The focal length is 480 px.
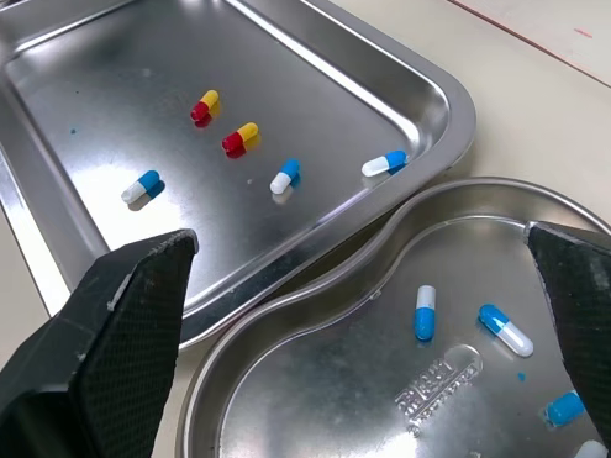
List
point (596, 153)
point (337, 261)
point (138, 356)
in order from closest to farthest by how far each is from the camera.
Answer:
1. point (138, 356)
2. point (337, 261)
3. point (596, 153)

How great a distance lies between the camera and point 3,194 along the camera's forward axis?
22.4cm

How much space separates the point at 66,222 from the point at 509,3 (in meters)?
0.300

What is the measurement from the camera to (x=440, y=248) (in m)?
0.202

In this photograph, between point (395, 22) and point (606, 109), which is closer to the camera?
point (606, 109)

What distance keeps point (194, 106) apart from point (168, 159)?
3.7 centimetres

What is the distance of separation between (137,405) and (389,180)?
156 mm

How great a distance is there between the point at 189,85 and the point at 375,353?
202mm

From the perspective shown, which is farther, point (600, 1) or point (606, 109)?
point (600, 1)

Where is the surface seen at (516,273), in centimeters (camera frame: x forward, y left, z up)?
(19.4, -8.6, -1.8)

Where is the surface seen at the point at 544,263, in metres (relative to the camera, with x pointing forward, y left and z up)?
(0.092, -0.046, -0.007)

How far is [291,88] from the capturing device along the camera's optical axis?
0.928 ft

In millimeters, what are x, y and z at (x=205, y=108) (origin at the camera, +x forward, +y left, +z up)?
(274, 57, 69)

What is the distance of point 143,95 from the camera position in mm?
293

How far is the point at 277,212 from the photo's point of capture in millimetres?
230

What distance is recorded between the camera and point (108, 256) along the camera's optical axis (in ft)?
0.265

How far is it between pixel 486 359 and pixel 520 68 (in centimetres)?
17.6

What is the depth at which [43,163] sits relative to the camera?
0.849ft

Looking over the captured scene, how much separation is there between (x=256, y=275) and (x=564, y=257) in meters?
0.119

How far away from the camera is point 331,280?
7.31 inches

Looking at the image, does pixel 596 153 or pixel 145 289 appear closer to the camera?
pixel 145 289

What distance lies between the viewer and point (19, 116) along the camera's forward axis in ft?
0.938

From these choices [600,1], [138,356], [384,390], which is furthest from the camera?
[600,1]
